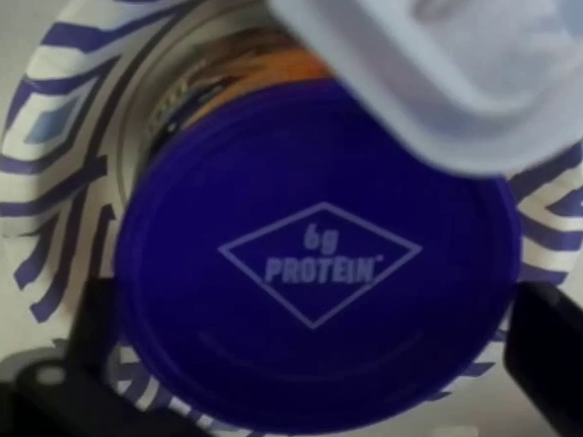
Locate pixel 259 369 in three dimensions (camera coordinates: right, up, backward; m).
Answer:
(-0.007, -0.034, -0.164)

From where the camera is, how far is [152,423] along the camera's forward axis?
0.093 metres

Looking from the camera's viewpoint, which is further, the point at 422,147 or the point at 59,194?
the point at 59,194

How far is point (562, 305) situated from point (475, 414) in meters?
0.133

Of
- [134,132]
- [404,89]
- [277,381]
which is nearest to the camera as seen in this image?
[404,89]

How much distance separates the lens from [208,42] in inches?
7.38

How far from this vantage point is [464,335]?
16.8cm

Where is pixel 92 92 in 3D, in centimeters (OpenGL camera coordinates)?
(-4.9, 3.1, -17.2)

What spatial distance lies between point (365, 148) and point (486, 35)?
74 mm

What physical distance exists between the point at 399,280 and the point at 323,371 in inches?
1.08

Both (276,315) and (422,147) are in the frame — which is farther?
(276,315)

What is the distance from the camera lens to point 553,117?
7.3cm

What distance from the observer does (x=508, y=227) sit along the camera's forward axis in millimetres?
158

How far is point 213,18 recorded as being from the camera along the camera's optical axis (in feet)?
0.608

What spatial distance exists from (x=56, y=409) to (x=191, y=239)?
0.180 ft

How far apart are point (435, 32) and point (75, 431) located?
0.067 meters

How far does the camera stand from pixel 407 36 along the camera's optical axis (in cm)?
6.7

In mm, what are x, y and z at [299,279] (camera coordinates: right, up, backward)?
(1, -13, -156)

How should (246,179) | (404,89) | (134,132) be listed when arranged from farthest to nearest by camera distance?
1. (134,132)
2. (246,179)
3. (404,89)

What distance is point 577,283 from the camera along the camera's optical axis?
250mm

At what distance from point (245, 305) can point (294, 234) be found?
0.020 meters

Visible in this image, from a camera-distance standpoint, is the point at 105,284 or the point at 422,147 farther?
the point at 105,284

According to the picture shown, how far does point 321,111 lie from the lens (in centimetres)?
14.0
